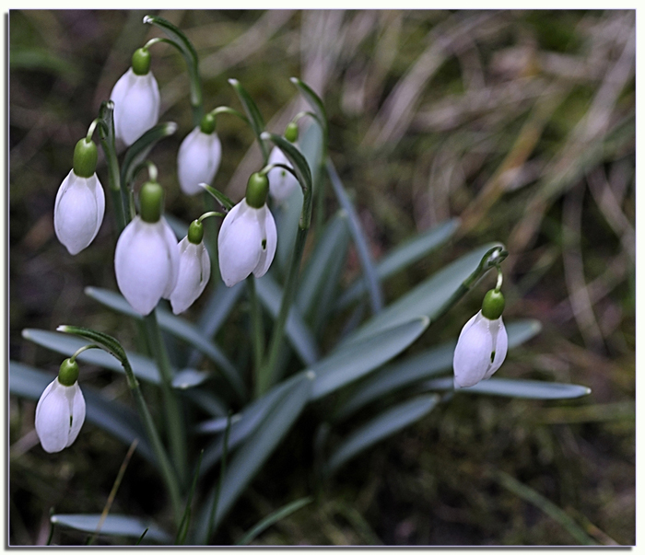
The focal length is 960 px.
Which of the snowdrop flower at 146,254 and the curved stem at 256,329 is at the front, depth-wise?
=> Should be the snowdrop flower.
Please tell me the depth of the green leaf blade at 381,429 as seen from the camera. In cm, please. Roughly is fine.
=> 24 cm or so.
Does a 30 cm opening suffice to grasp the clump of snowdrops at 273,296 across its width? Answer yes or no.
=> yes
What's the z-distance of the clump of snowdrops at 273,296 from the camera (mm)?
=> Its depth is about 249 mm.
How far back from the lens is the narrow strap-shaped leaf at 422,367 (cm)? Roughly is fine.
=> Around 25 cm.
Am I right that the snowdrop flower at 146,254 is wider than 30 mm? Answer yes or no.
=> no
